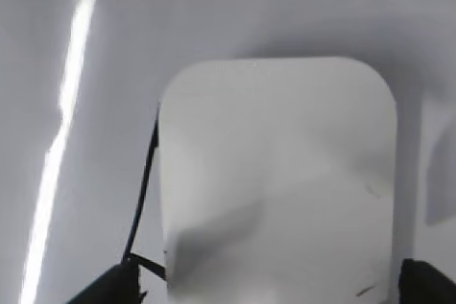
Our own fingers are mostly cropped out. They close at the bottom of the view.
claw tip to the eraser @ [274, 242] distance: 0.5 inches
